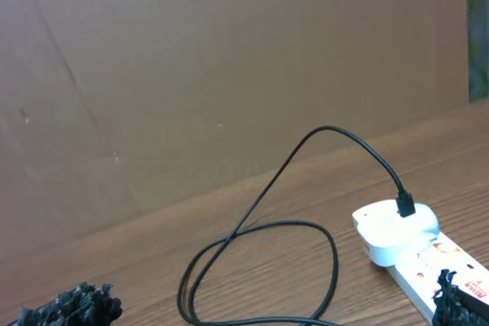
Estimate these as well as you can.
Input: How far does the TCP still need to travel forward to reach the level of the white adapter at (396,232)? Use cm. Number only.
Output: 18.3
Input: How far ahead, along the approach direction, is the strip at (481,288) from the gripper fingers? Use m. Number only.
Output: 0.130
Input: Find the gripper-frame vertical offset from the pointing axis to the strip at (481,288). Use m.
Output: 0.114 down
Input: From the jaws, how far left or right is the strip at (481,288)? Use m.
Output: 0.159 right
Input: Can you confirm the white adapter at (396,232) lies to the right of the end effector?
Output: yes
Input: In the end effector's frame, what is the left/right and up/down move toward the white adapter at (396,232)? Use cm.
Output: 10.8 right and 9.7 down
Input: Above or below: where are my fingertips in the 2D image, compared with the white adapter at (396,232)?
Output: below
